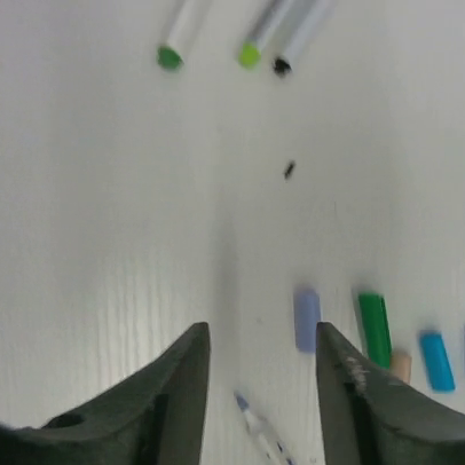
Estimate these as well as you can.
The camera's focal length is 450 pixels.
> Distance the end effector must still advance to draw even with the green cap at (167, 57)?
142 mm
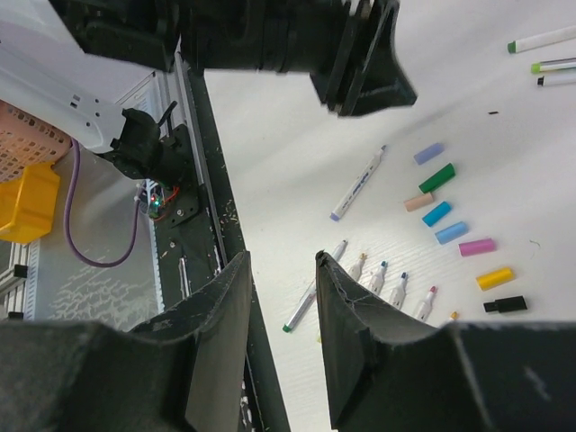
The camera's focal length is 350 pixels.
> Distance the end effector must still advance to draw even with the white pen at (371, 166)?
240 mm
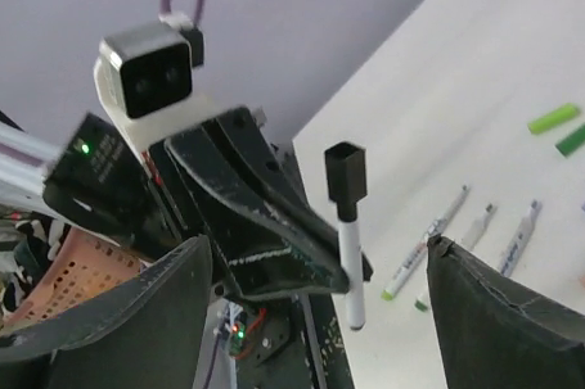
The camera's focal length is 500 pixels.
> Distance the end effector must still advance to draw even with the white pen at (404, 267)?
161 mm
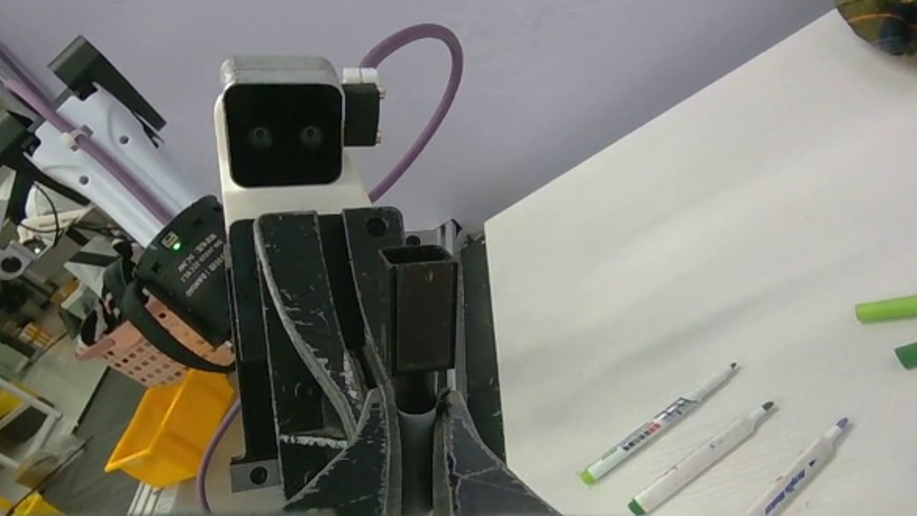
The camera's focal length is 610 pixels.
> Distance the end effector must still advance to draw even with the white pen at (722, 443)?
106 mm
